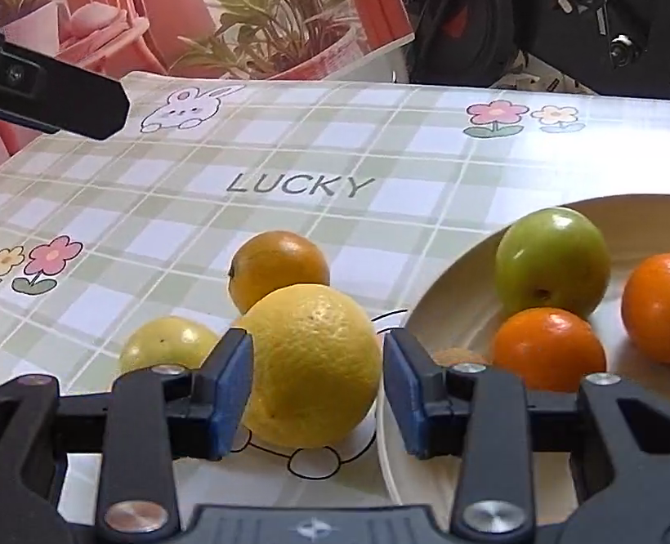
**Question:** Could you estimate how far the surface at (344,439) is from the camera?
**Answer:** 219 mm

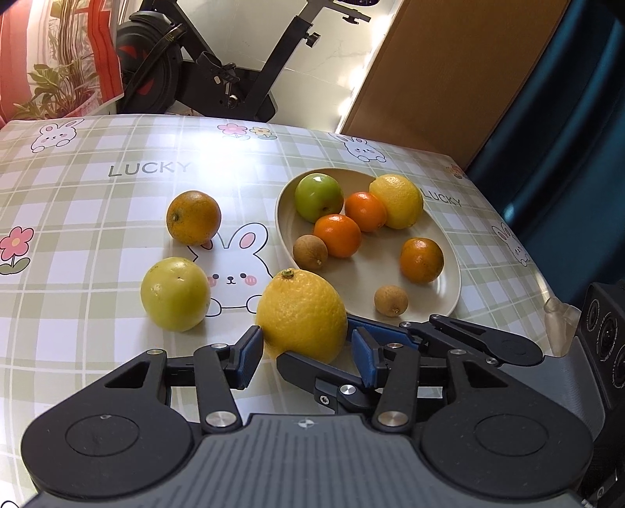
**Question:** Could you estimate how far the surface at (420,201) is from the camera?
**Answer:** 272 mm

